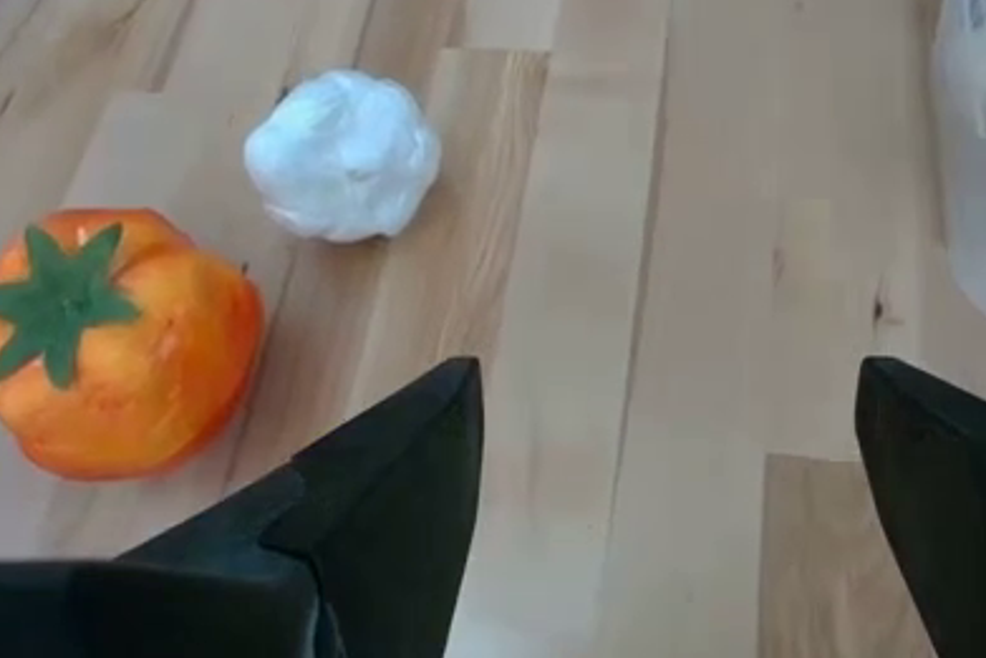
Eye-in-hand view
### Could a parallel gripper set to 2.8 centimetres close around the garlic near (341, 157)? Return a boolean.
False

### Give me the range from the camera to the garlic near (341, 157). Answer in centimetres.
~25.2 centimetres

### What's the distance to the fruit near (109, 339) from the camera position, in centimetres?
~21.2 centimetres

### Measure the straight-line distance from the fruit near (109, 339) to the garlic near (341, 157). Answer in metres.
~0.082 metres

